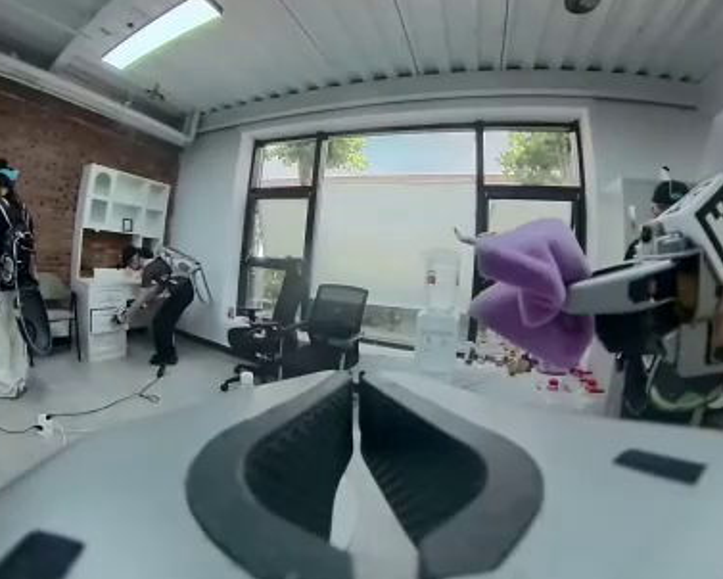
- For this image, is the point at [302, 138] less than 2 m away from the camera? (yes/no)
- no
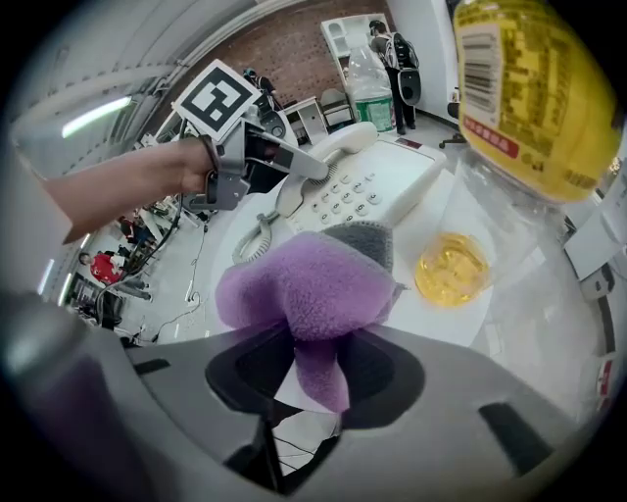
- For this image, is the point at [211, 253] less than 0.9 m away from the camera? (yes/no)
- no
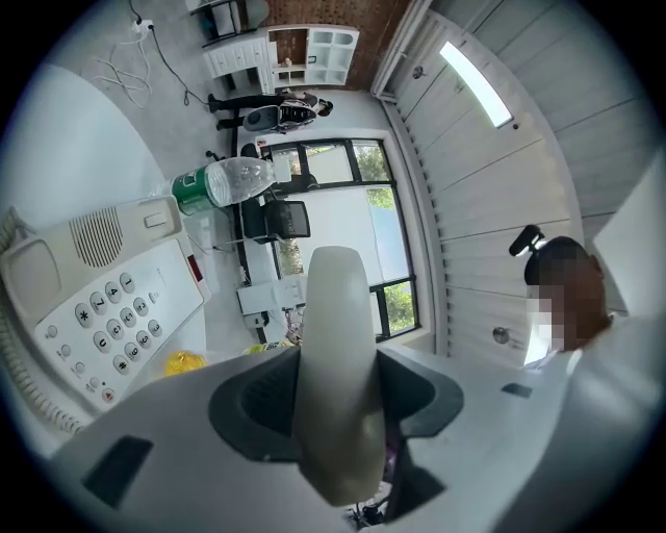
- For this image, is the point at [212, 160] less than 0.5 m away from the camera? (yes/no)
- no
